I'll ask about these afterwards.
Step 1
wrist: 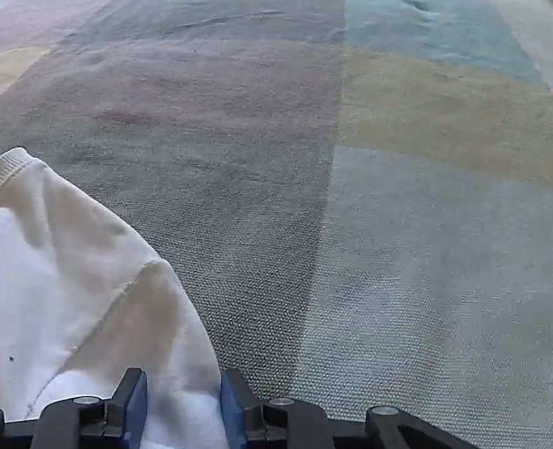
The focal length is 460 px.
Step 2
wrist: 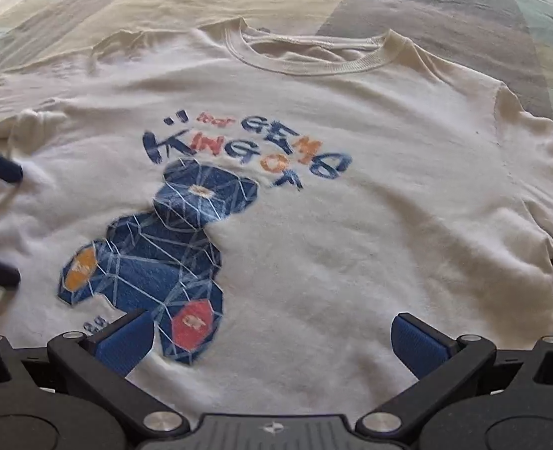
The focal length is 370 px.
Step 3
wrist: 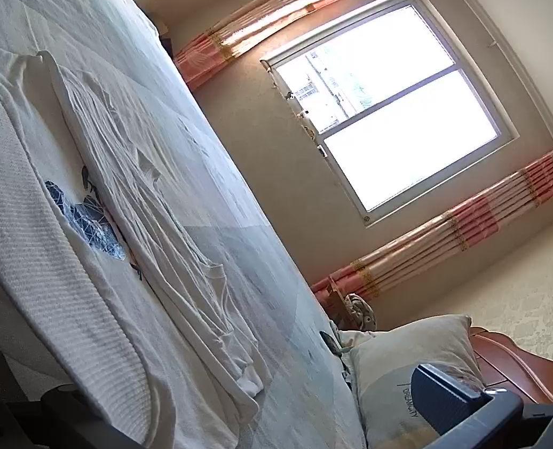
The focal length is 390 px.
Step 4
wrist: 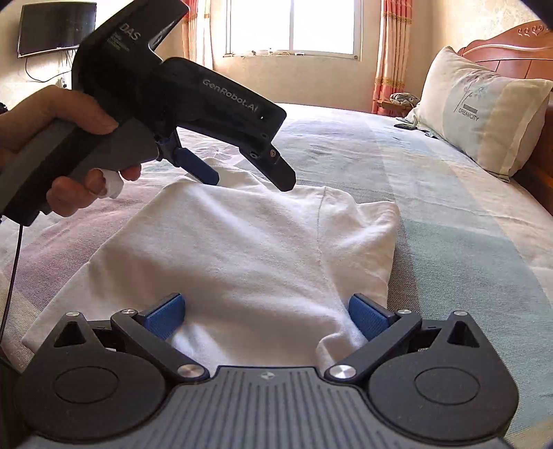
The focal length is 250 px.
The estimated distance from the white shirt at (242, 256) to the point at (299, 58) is 258.6 cm.
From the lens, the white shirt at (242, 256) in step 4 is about 16.4 cm away.
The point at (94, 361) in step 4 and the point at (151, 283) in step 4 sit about 10.4 cm from each other.
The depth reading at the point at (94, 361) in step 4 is 5.1 cm.
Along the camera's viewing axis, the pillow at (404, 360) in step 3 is 95.7 cm out.
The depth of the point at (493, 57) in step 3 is 253.0 cm.
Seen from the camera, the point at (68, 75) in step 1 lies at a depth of 31.1 cm.
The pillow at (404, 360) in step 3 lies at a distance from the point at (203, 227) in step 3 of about 66.4 cm.
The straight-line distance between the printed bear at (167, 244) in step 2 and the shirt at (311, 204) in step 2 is 8.4 cm.
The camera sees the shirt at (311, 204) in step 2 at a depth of 20.9 cm.
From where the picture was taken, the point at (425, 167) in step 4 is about 42.7 cm away.
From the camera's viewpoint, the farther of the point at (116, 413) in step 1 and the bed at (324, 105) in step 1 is the bed at (324, 105) in step 1.
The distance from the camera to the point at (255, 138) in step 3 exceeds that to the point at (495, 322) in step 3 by 95.3 cm.
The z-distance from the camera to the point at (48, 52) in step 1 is 34.9 cm.
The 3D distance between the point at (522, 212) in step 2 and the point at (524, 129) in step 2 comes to 10.1 cm.
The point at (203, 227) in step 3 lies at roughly 60.7 cm from the camera.
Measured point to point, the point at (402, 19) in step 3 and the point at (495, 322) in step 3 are 231.5 cm apart.
